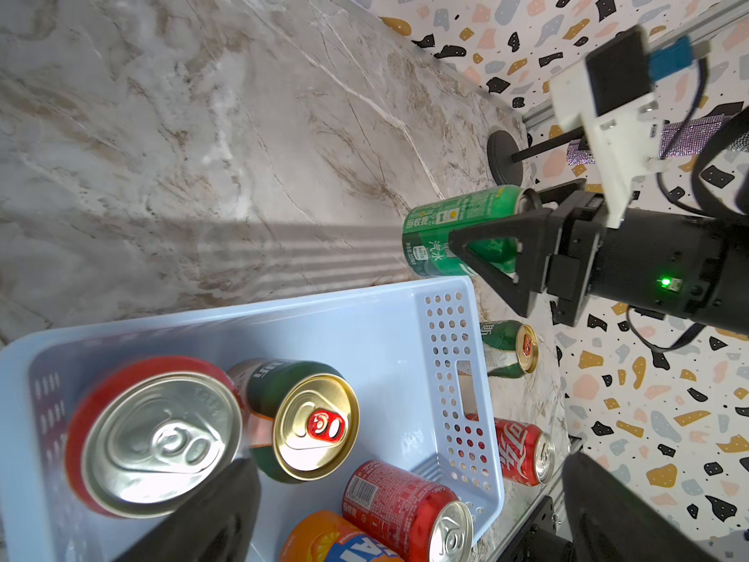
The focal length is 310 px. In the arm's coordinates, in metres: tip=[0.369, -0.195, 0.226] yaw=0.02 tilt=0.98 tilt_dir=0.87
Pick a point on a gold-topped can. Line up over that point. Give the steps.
Gold-topped can: pixel (301, 404)
Where the gripper would land: (275, 426)
Gap right in the picture ≈ 0.013 m
Gap up in the picture ≈ 0.010 m
Picture right, in the arm's axes = (cos(yaw), sin(yaw)) = (cos(0.02), sin(0.02)) = (1.000, 0.020)
Picture up, in the arm's axes = (-sin(yaw), cos(yaw)) = (-0.020, 1.000)
Move = gap right × picture right + gap up × picture up = 0.013 × (1.000, 0.020) + 0.010 × (-0.020, 1.000) = (0.013, 0.010) m
Target = tip + move = (0.369, -0.195) + (0.013, 0.010) = (0.382, -0.185) m
Distance to move = √(0.013² + 0.010²) = 0.016 m
Lined up already (within 0.02 m)? 0.016 < 0.02, so yes
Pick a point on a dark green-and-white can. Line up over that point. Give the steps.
Dark green-and-white can: pixel (510, 338)
Where the gripper would land: (275, 426)
Gap right in the picture ≈ 0.258 m
Gap up in the picture ≈ 0.056 m
Picture right, in the arm's axes = (cos(yaw), sin(yaw)) = (cos(0.02), sin(0.02)) = (1.000, 0.020)
Picture up, in the arm's axes = (-sin(yaw), cos(yaw)) = (-0.020, 1.000)
Move = gap right × picture right + gap up × picture up = 0.258 × (1.000, 0.020) + 0.056 × (-0.020, 1.000) = (0.257, 0.061) m
Target = tip + move = (0.369, -0.195) + (0.257, 0.061) = (0.626, -0.134) m
Distance to move = √(0.257² + 0.061²) = 0.264 m
Lined up already (within 0.02 m)? 0.264 ≥ 0.02, so no
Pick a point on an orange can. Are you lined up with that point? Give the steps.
Orange can: pixel (326, 539)
Where the gripper would land: (275, 426)
Gap right in the picture ≈ 0.074 m
Gap up in the picture ≈ -0.094 m
Picture right, in the arm's axes = (cos(yaw), sin(yaw)) = (cos(0.02), sin(0.02)) = (1.000, 0.020)
Picture up, in the arm's axes = (-sin(yaw), cos(yaw)) = (-0.020, 1.000)
Move = gap right × picture right + gap up × picture up = 0.074 × (1.000, 0.020) + (-0.094) × (-0.020, 1.000) = (0.076, -0.093) m
Target = tip + move = (0.369, -0.195) + (0.076, -0.093) = (0.445, -0.288) m
Distance to move = √(0.076² + (-0.093)²) = 0.120 m
Lined up (within 0.02 m)? 0.120 ≥ 0.02, so no
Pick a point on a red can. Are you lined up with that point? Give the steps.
Red can: pixel (407, 510)
Where the gripper would land: (275, 426)
Gap right in the picture ≈ 0.121 m
Gap up in the picture ≈ -0.075 m
Picture right, in the arm's axes = (cos(yaw), sin(yaw)) = (cos(0.02), sin(0.02)) = (1.000, 0.020)
Picture up, in the arm's axes = (-sin(yaw), cos(yaw)) = (-0.020, 1.000)
Move = gap right × picture right + gap up × picture up = 0.121 × (1.000, 0.020) + (-0.075) × (-0.020, 1.000) = (0.122, -0.073) m
Target = tip + move = (0.369, -0.195) + (0.122, -0.073) = (0.491, -0.268) m
Distance to move = √(0.122² + (-0.073)²) = 0.142 m
Lined up (within 0.02 m)? 0.142 ≥ 0.02, so no
